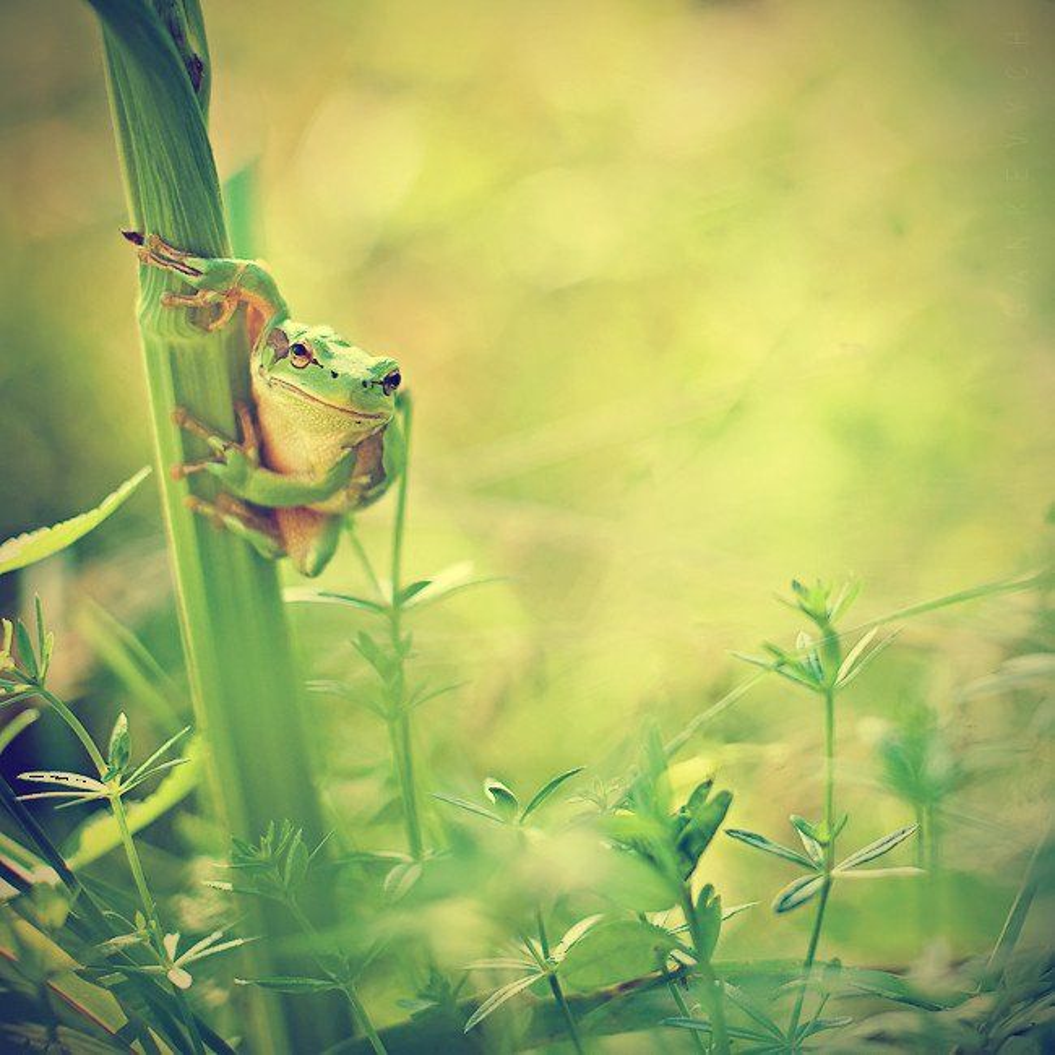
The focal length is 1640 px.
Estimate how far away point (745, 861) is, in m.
0.264
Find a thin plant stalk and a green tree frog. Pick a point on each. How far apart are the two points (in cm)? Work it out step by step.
Thin plant stalk: pixel (396, 650), depth ≈ 20.7 cm
Green tree frog: pixel (288, 419), depth ≈ 19.9 cm
Difference in the image plane ≈ 3.1 cm
Depth difference = 20.7 - 19.9 = 0.8 cm
Total distance = √(difference in the image plane² + depth difference²) = √(3.1² + 0.8²) = 3.2 cm
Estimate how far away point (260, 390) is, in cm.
19.8
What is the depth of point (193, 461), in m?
0.195
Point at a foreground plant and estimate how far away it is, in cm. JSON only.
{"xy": [823, 835], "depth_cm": 17.8}
